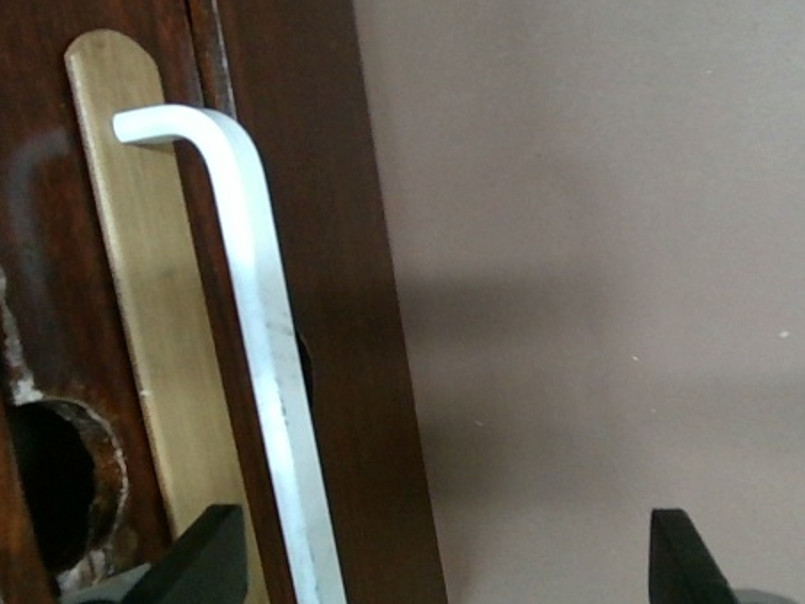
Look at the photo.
Question: Where's the handle at column 263, row 333 relative to you, gripper frame, all three ways (mm)? Count right and up and forward as positive.
Answer: (-44, +51, +4)

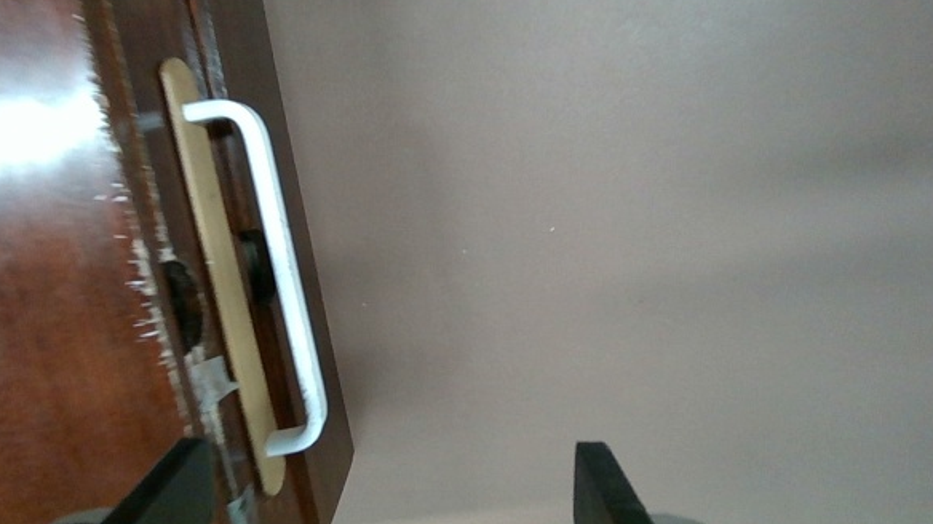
Question: Where's the drawer at column 229, row 331 relative to you, gripper frame, all three ways (mm)? Use signs: + is right and up and forward.
Answer: (-79, +13, +108)

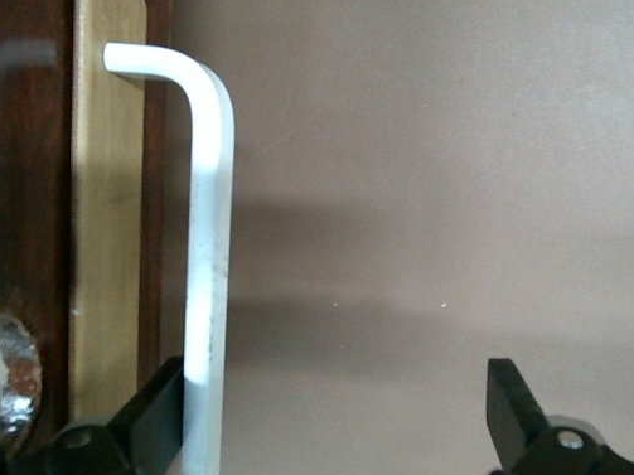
Question: Where's the white handle at column 209, row 276 relative to you, gripper frame, all three ways (mm)? Use signs: + is right and up and forward.
Answer: (-33, +46, -31)

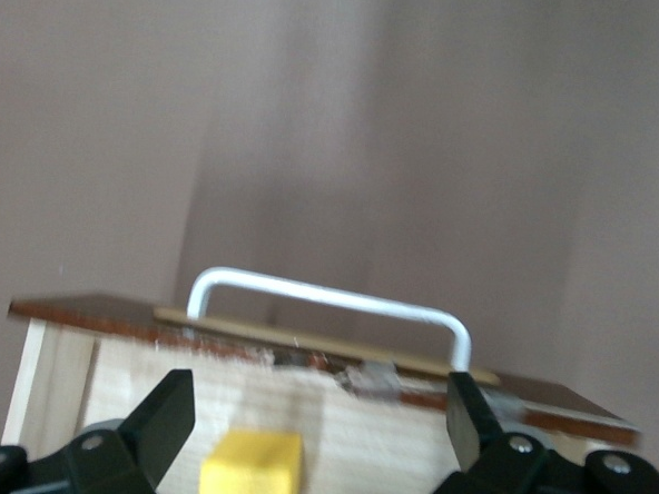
Question: Where's the yellow block at column 253, row 462 relative to you, gripper frame, all three ways (mm)? Count right and up and forward as positive.
Answer: (-47, -87, +90)

